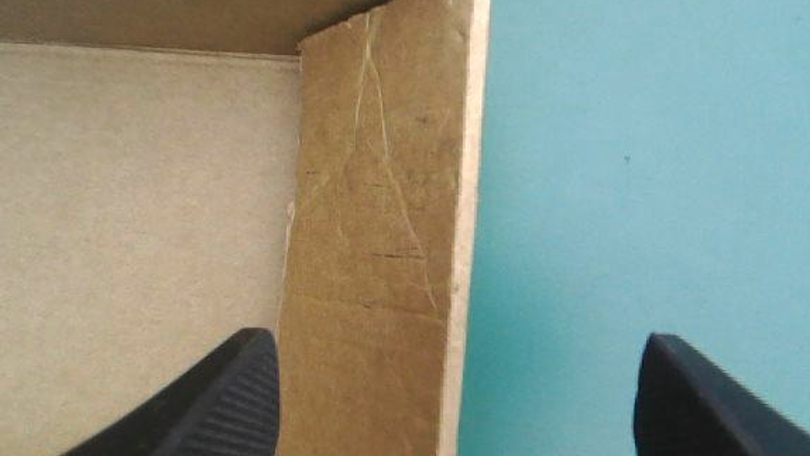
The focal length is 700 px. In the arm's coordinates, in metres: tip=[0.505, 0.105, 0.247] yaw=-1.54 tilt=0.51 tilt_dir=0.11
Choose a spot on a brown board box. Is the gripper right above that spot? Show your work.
Brown board box: at (212, 180)
Where the gripper would land: (468, 334)
Offset right in the picture: about -0.103 m
Offset up in the picture: about 0.059 m
Picture right, in the arm's axes = (cos(yaw), sin(yaw)) = (cos(-1.54), sin(-1.54)) = (0.031, -1.000)
Picture up, in the arm's axes = (-sin(yaw), cos(yaw)) = (1.000, 0.031)
Move = offset right * picture right + offset up * picture up = -0.103 * (0.031, -1.000) + 0.059 * (1.000, 0.031) = (0.056, 0.105) m
Goal = tip + move = (0.505, 0.105) + (0.056, 0.105) = (0.561, 0.210) m
Distance to move = sqrt(0.056^2 + 0.105^2) = 0.119 m
Lined up (within 0.02 m)? 0.119 >= 0.02, so no
